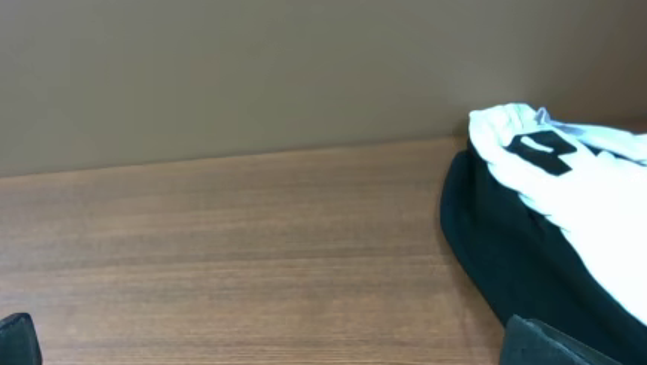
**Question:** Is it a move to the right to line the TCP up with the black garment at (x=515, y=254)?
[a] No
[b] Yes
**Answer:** [b]

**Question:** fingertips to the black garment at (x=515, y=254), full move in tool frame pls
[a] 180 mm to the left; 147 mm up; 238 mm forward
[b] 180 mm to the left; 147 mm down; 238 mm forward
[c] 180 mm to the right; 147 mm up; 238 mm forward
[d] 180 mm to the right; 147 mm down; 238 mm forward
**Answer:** [d]

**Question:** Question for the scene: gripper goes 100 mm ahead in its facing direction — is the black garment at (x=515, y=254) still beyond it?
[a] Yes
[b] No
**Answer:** [a]

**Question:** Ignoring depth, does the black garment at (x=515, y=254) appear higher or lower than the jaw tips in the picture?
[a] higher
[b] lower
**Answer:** [a]

